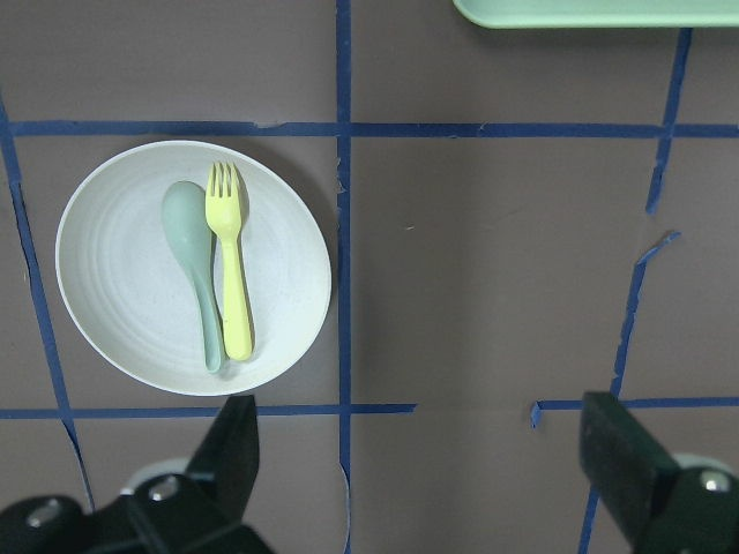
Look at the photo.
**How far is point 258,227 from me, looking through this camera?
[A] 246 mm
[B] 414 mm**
[B] 414 mm

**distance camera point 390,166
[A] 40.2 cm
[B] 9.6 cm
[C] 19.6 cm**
[A] 40.2 cm

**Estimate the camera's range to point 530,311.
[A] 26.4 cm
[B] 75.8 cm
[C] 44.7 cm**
[C] 44.7 cm

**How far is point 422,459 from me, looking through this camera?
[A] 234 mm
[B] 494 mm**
[B] 494 mm

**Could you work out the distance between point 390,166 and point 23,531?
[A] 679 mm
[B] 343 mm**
[B] 343 mm

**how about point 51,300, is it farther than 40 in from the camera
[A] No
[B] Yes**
[A] No

